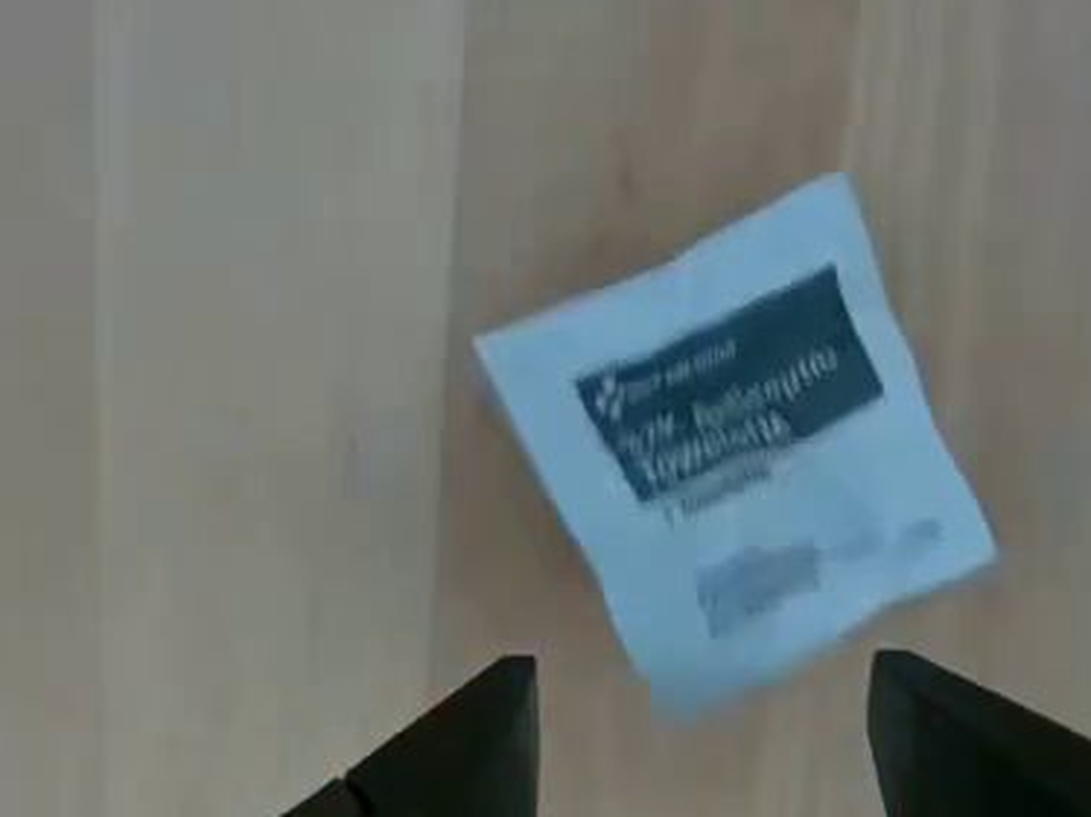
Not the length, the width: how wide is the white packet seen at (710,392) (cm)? about 5 centimetres
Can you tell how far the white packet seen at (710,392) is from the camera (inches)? about 5 inches
